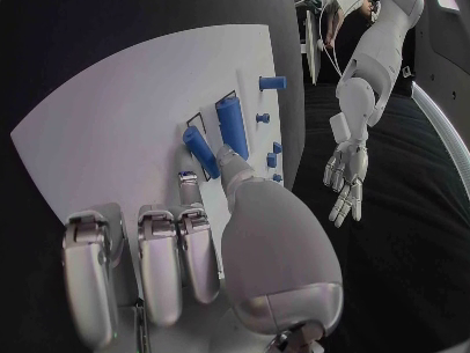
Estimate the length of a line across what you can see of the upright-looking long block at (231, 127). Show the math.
Real span ≈ 2.5 cm
Edges: (220, 129), (243, 125)
Span in the image = √((243 − 220)² + (129 − 125)²) = 23 px
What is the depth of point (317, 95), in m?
1.704
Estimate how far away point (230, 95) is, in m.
0.165
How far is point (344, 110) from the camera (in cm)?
24.2
